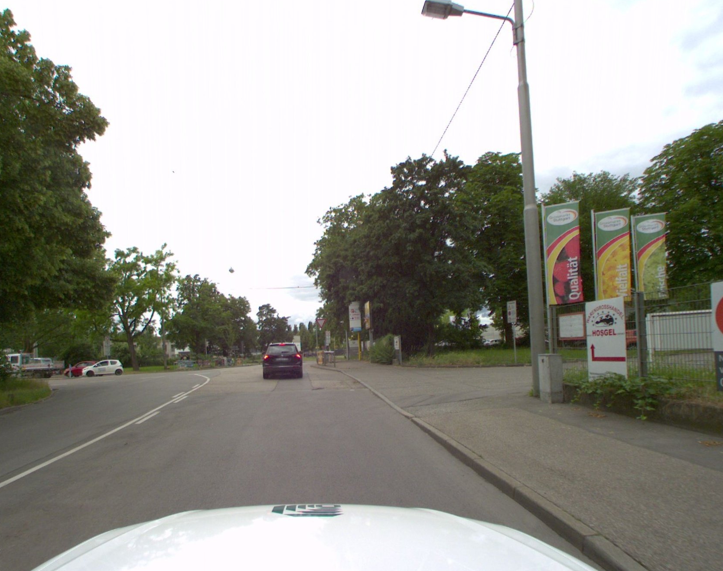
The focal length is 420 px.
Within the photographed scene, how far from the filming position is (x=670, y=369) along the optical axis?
7186 millimetres

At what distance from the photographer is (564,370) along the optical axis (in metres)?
8.82

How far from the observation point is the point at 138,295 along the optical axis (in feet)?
139

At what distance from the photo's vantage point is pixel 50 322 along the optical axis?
47.6 m

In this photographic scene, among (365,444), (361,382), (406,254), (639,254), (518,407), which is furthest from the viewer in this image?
(639,254)

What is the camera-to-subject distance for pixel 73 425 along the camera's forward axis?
8.09 metres

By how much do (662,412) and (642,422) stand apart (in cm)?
27

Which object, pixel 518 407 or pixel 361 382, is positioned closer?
pixel 518 407

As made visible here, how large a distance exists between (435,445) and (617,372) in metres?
3.26

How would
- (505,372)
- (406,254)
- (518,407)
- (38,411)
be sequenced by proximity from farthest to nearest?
(406,254), (505,372), (38,411), (518,407)

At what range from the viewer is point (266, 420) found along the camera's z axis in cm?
816

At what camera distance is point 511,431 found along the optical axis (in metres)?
6.20

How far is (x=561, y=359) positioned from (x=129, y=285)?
42069mm

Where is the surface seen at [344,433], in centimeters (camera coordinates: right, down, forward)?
(-29, 245, 684)

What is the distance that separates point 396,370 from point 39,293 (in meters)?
16.9

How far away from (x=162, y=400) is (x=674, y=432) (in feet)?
37.9

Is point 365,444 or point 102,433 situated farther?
point 102,433

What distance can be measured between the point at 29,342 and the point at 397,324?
54567 mm

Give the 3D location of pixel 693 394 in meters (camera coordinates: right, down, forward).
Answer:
(4.21, 1.42, 5.96)

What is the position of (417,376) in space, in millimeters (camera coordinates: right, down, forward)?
(2064, 3460, 16236)

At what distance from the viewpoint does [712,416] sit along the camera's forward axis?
550 cm

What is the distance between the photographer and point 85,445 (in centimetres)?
624

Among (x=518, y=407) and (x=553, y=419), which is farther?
(x=518, y=407)
